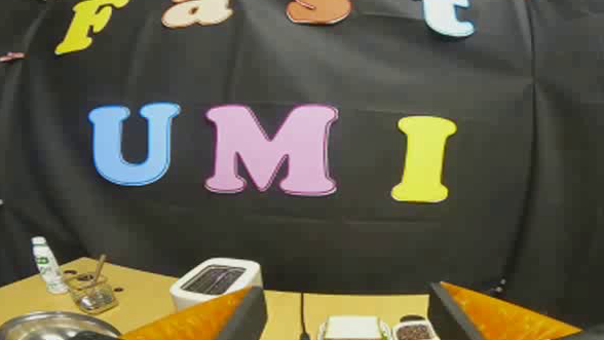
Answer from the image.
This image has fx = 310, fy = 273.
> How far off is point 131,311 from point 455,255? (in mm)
Roughly 958 mm in a straight line.
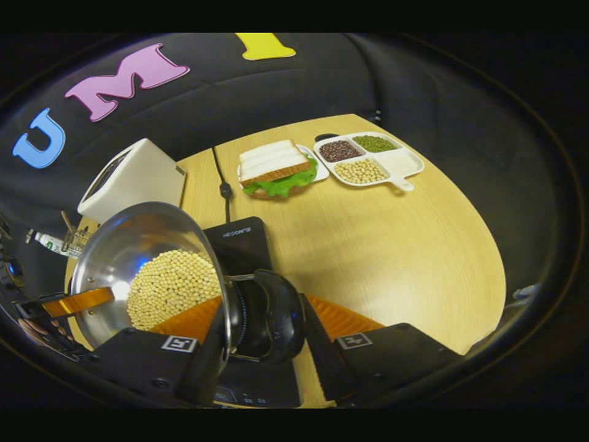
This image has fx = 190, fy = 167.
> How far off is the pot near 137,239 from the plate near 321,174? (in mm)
Roughly 281 mm in a straight line.
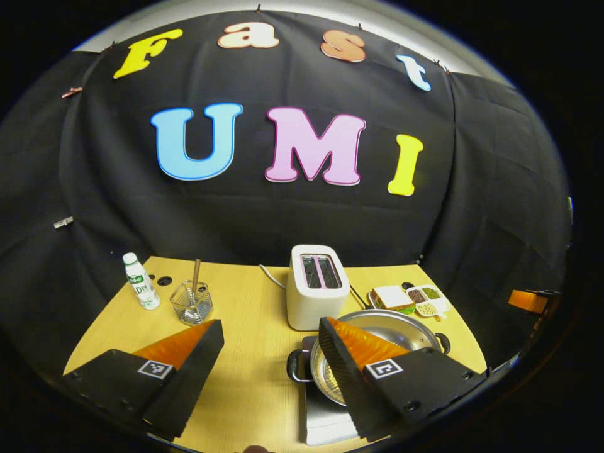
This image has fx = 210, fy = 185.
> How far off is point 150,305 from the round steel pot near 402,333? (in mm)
Roughly 663 mm in a straight line.
